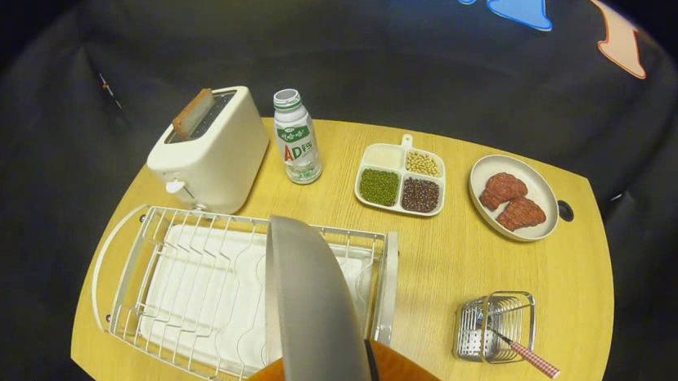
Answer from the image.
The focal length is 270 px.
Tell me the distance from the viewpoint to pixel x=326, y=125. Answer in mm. 577
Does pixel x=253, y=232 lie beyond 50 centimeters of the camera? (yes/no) No.
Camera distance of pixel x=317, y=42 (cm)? 45.3
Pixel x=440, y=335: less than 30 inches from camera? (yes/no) Yes.
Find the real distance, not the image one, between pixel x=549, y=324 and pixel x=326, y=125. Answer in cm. 61.5
